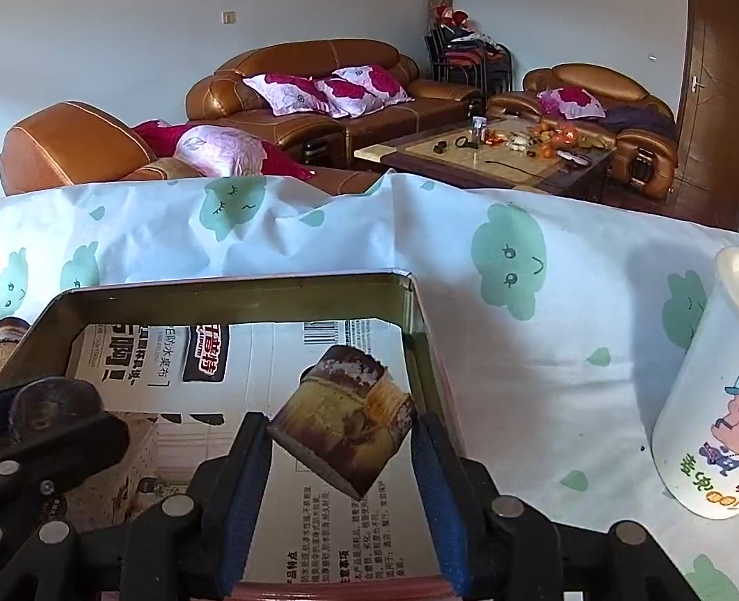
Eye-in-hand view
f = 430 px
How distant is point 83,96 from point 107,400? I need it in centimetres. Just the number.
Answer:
245
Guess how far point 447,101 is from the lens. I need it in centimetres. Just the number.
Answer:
302
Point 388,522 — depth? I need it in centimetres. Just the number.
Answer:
15
